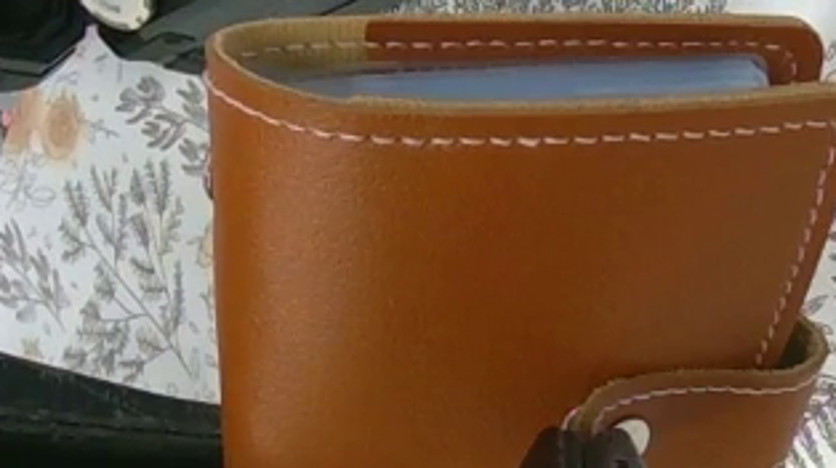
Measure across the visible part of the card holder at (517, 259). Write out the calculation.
Physical size ≈ 7.2 cm
Edges: (216, 292), (805, 292)
Size in pixels = 805 − 216 = 589 px
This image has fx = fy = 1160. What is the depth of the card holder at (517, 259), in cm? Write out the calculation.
Distance from the camera = focal length × physical size ÷ size in pixels = 1160 × 7.2 ÷ 589 = 14.2 cm
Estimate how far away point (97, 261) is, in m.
0.46
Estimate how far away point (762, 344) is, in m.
0.15
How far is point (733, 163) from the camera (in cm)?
13.0
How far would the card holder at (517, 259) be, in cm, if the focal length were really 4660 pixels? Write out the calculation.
Distance from the camera = focal length × physical size ÷ size in pixels = 4660 × 7.2 ÷ 589 = 57.0 cm
